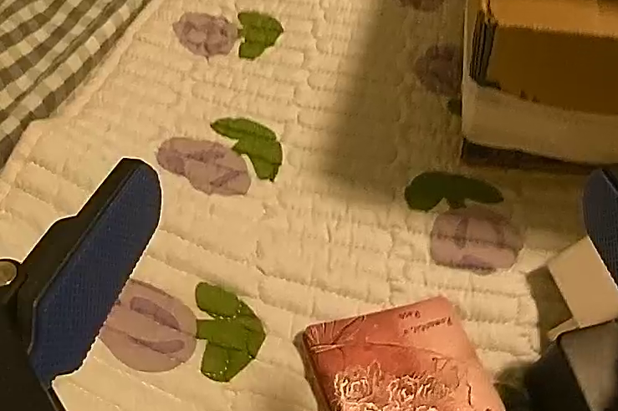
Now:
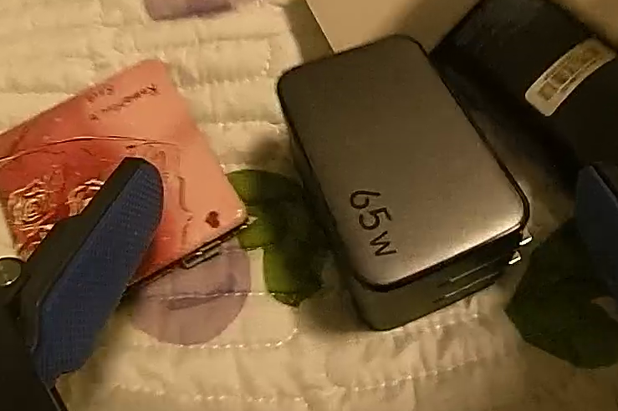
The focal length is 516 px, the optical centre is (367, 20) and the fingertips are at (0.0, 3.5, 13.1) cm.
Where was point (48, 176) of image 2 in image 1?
[369, 367]
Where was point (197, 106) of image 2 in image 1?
[469, 335]
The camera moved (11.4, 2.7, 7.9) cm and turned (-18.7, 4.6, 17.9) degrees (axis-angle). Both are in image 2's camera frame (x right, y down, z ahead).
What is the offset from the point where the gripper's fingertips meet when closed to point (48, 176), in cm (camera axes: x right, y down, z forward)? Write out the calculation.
In image 1: (369, 367)
Lens distortion: too large to triangulate
Depth by eye ≈ 12.7 cm
Right of the camera ≈ -9.5 cm
Down from the camera ≈ 4.7 cm
Offset = (right, down, depth) − fingertips = (-9.5, 4.7, 12.7) − (0.0, 3.5, 13.1) = (-9.5, 1.2, -0.4) cm
If I closed now, would that point be between the fingertips? no
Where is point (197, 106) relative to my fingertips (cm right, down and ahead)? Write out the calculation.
In image 1: (469, 335)
Lens distortion: too large to triangulate
Depth by eye ≈ 15.9 cm
Right of the camera ≈ -5.5 cm
Down from the camera ≈ 2.8 cm
Offset = (right, down, depth) − fingertips = (-5.5, 2.8, 15.9) − (0.0, 3.5, 13.1) = (-5.5, -0.7, 2.8) cm
If I closed now, would that point be between the fingertips? no
